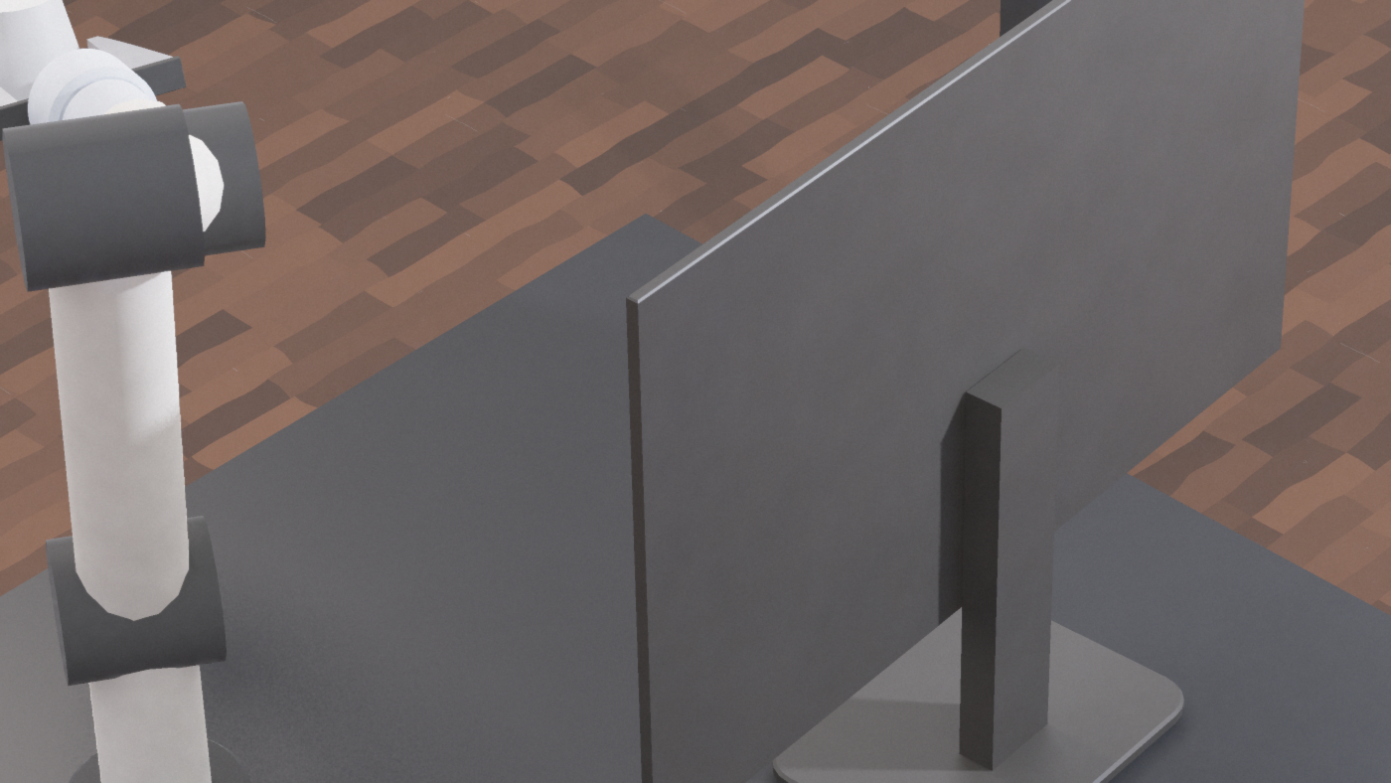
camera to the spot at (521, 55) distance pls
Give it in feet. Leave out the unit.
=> 15.2
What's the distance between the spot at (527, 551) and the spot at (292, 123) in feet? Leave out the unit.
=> 5.2
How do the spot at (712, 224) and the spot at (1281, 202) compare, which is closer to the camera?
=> spot at (1281, 202)
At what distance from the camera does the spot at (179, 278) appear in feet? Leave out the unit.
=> 14.2
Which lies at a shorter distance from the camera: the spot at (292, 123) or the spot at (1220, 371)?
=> spot at (1220, 371)
